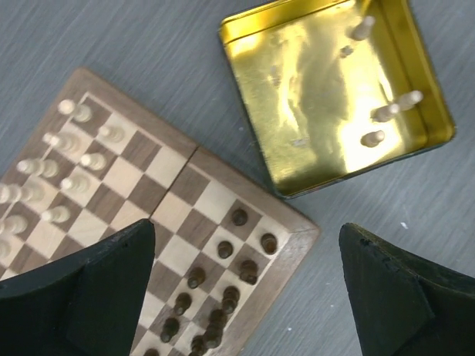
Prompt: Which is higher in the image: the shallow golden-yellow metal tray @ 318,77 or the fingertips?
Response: The shallow golden-yellow metal tray @ 318,77

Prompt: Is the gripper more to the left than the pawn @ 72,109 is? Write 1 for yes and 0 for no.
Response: 0

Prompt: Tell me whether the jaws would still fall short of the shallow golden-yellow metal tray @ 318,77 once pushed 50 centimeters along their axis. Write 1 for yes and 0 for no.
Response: 0

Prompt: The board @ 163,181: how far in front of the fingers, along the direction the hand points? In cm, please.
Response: 12.7 centimeters

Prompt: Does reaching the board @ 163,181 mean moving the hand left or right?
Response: Left

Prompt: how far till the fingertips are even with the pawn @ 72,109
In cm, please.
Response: 15.8 centimeters

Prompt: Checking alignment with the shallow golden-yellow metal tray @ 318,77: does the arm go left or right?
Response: Right

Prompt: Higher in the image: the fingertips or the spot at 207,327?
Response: The fingertips

